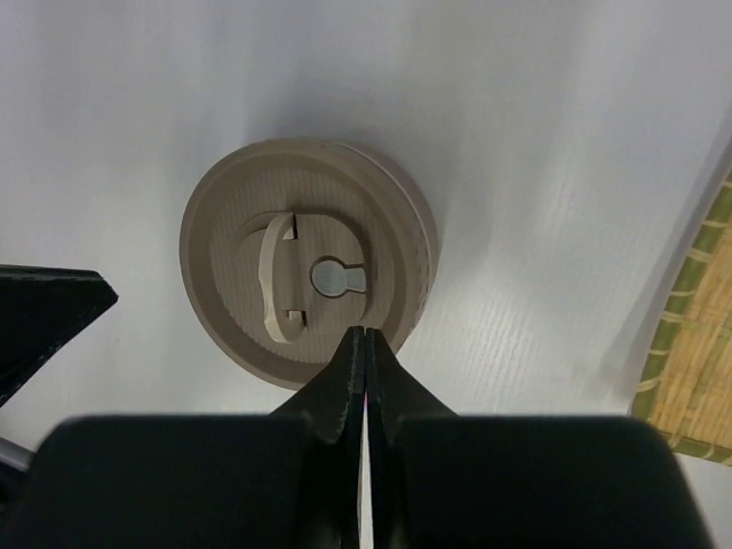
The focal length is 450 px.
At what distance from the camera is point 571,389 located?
23.9 centimetres

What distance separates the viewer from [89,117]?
276 millimetres

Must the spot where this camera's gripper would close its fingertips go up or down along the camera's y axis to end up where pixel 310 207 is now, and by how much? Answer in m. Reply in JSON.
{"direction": "up", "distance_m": 0.049}

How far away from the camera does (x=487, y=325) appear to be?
0.793ft

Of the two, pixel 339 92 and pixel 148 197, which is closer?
pixel 339 92

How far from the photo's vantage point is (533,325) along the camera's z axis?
0.23 metres

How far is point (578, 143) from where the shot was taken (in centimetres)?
20.2

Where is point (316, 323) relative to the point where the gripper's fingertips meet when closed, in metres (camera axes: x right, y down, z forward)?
(-0.022, 0.000, 0.051)

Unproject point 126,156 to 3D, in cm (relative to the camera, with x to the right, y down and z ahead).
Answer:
(-15.2, -7.7, 27.7)

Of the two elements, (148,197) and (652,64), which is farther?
(148,197)

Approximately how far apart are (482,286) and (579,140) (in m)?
0.08

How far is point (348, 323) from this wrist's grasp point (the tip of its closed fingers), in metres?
0.05

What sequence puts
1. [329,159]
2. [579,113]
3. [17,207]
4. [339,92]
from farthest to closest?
1. [17,207]
2. [339,92]
3. [579,113]
4. [329,159]

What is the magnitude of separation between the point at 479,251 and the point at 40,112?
29.1 centimetres

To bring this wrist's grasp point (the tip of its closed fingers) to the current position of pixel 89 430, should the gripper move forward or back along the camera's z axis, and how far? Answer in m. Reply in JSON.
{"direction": "back", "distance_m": 0.115}

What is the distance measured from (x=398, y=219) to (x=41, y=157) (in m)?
0.27

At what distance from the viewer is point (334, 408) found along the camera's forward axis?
0.270ft

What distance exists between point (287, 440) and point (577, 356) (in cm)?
23.0

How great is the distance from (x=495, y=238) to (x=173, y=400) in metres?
0.26

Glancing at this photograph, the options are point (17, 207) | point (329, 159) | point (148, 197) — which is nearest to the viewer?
point (329, 159)

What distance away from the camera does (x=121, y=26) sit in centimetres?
25.1

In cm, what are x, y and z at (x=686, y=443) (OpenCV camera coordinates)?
(15.1, 7.8, 21.1)

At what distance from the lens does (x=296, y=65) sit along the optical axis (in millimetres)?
229

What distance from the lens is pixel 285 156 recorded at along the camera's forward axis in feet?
0.60

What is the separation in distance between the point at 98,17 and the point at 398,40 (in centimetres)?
17.8

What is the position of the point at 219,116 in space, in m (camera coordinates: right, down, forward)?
(-0.085, -0.092, 0.250)

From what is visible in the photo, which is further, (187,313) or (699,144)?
(187,313)
